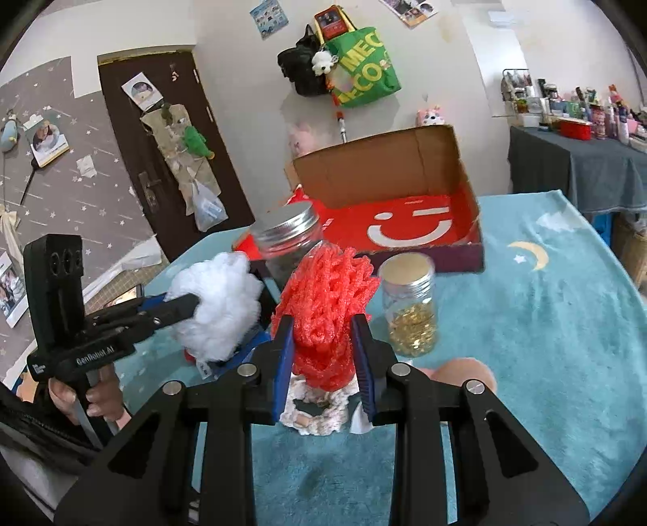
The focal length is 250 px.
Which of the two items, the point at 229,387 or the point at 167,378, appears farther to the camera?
the point at 167,378

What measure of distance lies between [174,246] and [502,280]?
5.124ft

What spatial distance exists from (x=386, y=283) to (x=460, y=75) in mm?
1319

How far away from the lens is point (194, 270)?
0.186 m

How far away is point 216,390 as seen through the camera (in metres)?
0.064

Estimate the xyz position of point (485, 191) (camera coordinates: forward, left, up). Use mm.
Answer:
(1132, -908, 371)

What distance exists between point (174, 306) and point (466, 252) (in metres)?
0.272

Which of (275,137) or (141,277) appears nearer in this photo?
(141,277)

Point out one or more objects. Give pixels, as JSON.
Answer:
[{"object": "red foam net", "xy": [328, 307]}]

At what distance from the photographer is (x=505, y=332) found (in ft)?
0.542

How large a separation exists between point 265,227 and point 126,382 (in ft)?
1.093

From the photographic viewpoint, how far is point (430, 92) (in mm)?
976

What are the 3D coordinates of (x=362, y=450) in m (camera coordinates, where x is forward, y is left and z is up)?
(0.132, -0.028, -0.132)

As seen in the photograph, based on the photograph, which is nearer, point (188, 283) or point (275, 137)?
point (188, 283)

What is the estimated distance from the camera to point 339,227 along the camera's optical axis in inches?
18.14

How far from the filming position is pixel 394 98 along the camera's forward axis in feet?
3.525

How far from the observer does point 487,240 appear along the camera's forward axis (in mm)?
283

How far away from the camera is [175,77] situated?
121.5 cm
